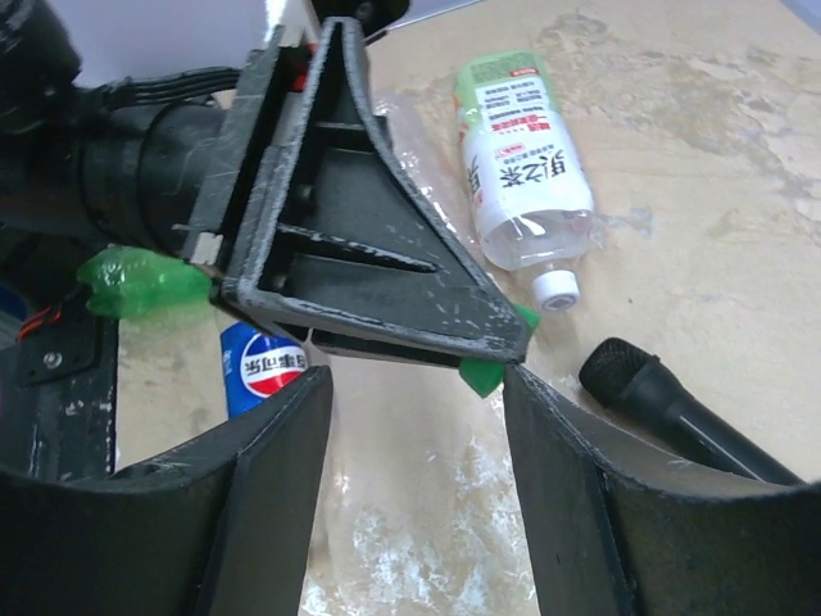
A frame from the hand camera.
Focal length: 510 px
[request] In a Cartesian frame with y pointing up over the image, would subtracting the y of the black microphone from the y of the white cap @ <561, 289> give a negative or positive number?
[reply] positive
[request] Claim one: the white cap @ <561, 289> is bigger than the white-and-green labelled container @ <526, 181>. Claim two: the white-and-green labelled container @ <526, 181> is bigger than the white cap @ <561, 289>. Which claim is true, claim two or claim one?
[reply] claim two
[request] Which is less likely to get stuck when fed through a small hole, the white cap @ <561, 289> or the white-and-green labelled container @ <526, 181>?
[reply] the white cap
